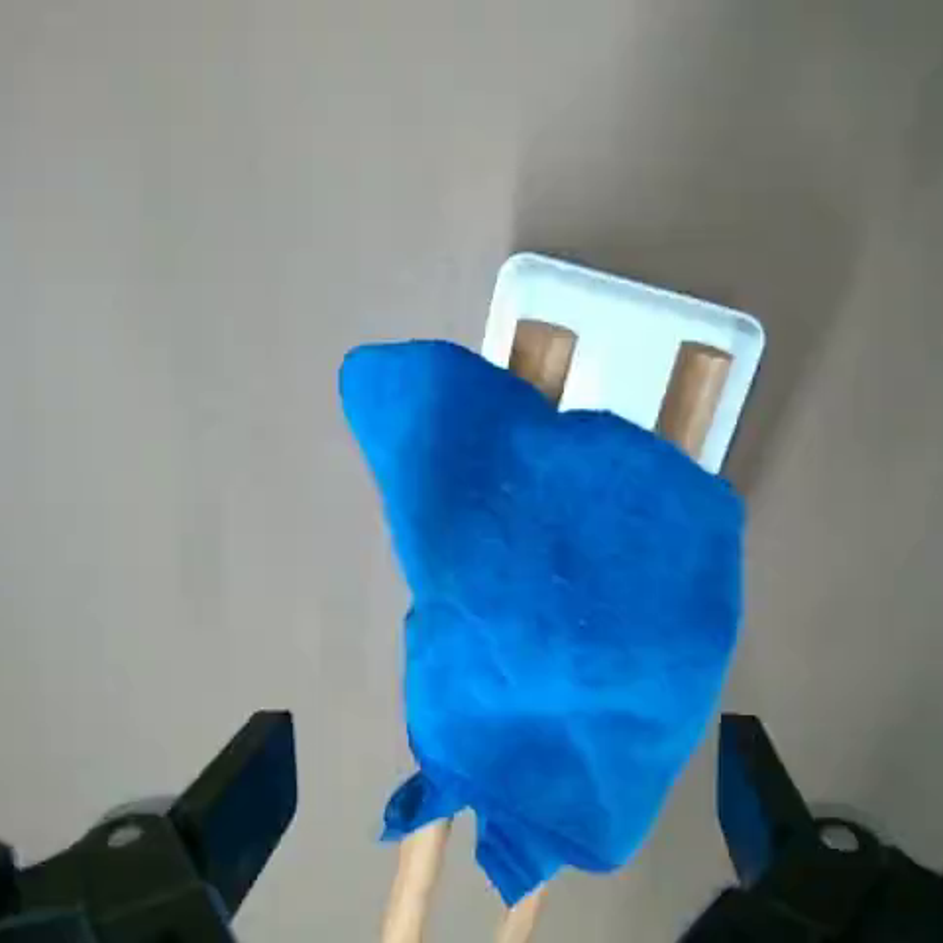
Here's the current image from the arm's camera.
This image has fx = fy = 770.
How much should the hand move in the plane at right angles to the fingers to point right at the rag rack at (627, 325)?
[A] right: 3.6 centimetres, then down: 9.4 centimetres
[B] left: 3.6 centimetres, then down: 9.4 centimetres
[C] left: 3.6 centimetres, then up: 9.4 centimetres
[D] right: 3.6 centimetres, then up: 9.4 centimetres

[D]

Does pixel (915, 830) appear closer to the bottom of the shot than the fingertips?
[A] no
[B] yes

[B]

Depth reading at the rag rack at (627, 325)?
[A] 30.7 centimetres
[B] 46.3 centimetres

[A]

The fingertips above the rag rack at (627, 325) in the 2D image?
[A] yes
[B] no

[B]

